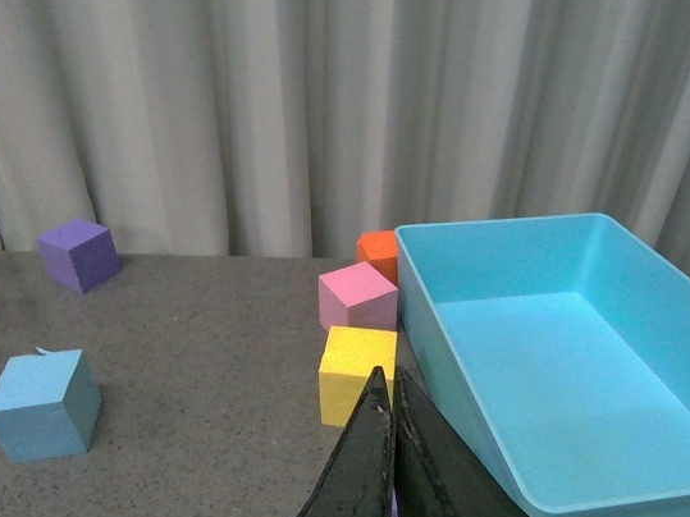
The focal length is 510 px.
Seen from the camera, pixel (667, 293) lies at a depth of 45.7 cm.
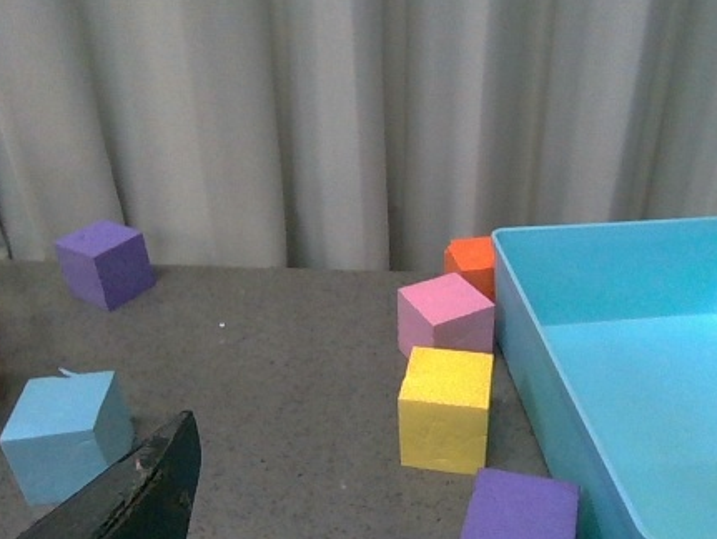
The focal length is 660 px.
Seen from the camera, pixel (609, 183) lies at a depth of 63.7 cm.
